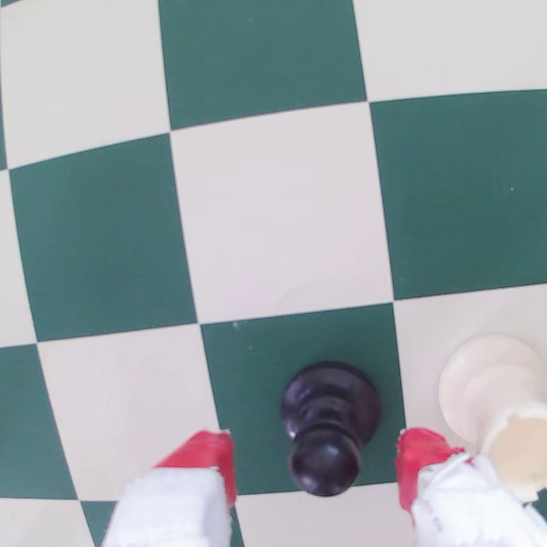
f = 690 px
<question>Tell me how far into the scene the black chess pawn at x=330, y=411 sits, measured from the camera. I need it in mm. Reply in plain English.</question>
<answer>Estimated at 120 mm.</answer>
